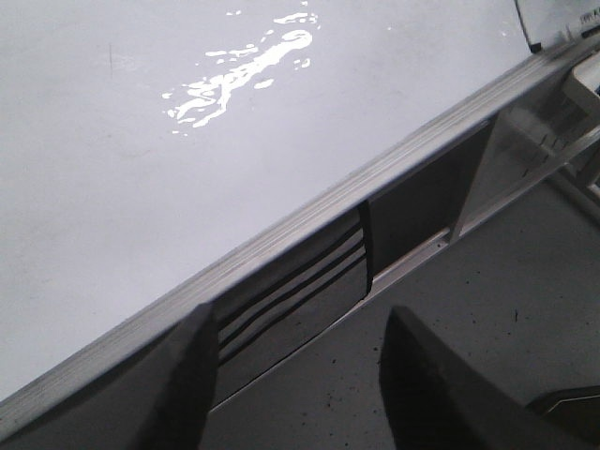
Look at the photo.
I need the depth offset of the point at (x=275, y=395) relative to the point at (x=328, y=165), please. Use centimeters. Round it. The point at (x=275, y=395) is farther from the camera than the point at (x=328, y=165) by 74 centimetres.
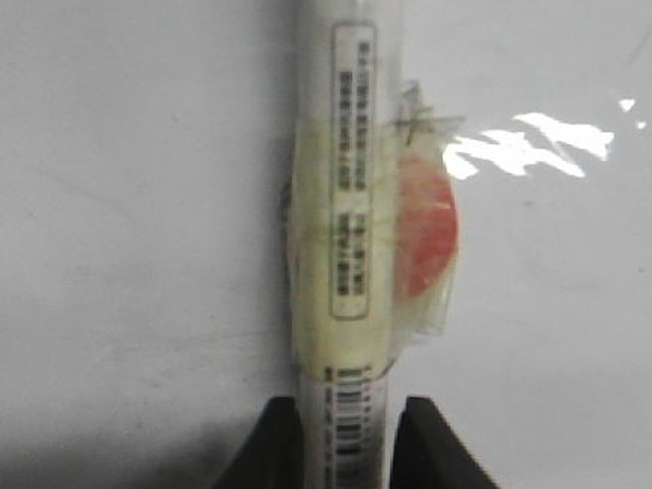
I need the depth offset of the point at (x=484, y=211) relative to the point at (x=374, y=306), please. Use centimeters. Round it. The point at (x=484, y=211) is farther from the camera than the point at (x=374, y=306) by 4 centimetres.
